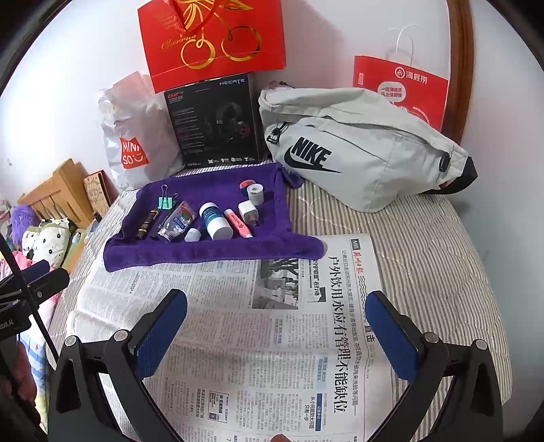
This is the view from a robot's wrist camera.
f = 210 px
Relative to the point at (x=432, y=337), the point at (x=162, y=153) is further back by 398 millimeters.
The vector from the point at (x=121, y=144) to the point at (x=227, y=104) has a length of 297 millimeters.
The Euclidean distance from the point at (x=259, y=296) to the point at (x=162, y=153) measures 437 millimeters.
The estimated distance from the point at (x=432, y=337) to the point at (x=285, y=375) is 187 millimeters.
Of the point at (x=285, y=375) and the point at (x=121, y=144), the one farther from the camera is the point at (x=121, y=144).
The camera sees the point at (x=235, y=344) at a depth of 227 millimeters.
